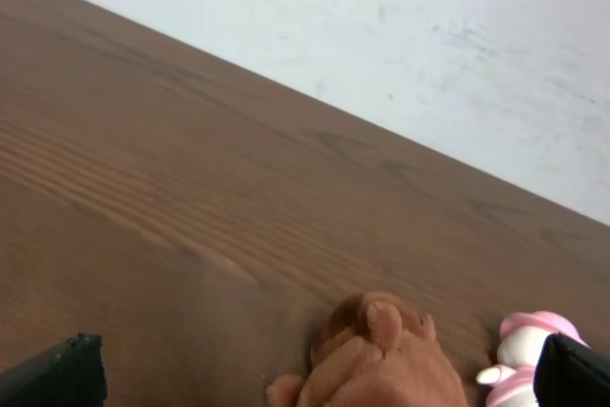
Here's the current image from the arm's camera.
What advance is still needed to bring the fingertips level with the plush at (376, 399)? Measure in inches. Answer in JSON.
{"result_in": 2.2}
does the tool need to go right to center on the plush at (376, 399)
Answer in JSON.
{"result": true}
